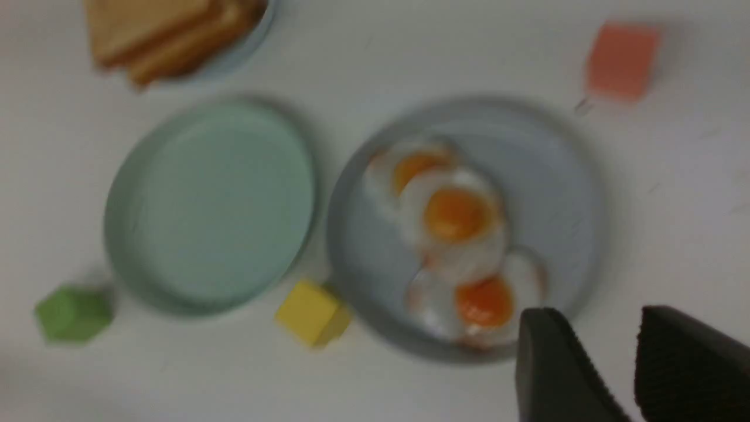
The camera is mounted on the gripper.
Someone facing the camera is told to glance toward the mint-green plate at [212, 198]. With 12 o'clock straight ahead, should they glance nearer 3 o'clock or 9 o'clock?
3 o'clock

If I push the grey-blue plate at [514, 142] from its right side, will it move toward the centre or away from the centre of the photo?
toward the centre

